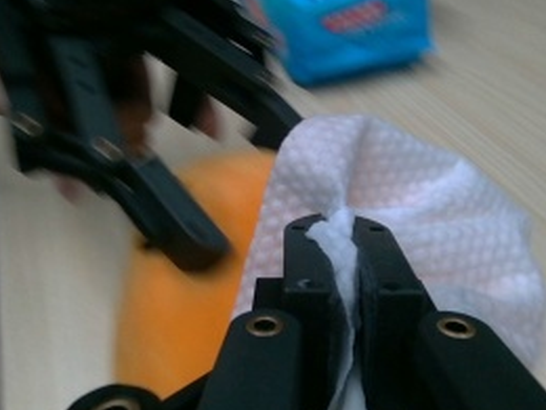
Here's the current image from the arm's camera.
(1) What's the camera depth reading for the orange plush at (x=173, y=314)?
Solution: About 10.7 cm from the camera.
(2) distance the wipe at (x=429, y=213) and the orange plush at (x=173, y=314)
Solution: It's about 7.4 cm.
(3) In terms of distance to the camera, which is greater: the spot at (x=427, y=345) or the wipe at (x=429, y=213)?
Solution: I think the wipe at (x=429, y=213).
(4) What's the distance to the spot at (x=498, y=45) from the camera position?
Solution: About 40.5 cm from the camera.
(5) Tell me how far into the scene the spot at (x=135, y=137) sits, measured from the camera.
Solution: I'd say 19.8 cm.
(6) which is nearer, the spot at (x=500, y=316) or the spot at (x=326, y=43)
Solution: Looks like the spot at (x=500, y=316).
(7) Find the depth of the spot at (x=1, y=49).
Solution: Around 14.1 cm.
